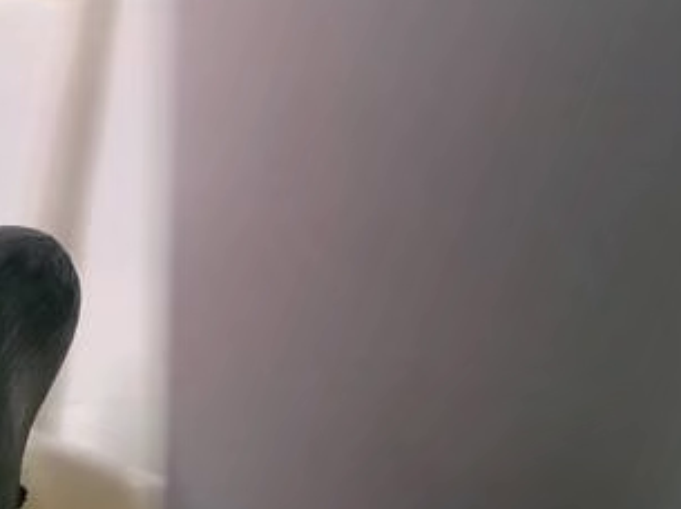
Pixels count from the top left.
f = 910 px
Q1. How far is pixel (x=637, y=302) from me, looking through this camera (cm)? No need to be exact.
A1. about 6 centimetres

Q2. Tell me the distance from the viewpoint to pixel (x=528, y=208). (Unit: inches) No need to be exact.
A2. about 2 inches

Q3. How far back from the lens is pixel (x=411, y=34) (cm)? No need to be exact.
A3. about 5 centimetres

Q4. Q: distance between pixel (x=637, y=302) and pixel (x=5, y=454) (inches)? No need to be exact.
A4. about 2 inches

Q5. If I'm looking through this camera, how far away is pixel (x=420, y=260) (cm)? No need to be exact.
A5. about 5 centimetres

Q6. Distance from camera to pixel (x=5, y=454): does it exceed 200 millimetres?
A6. no

